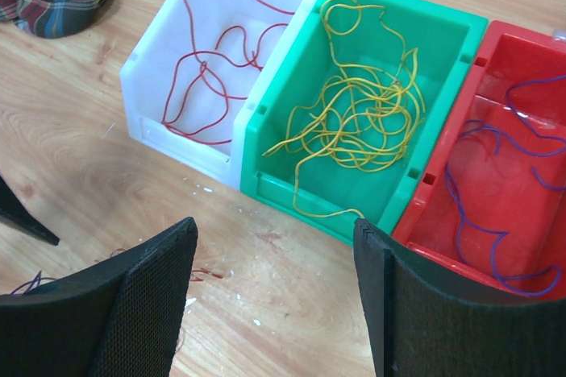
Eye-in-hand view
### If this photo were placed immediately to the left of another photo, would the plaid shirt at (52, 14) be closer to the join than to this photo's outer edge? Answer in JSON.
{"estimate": "no"}

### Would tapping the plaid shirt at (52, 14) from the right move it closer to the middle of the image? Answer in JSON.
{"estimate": "no"}

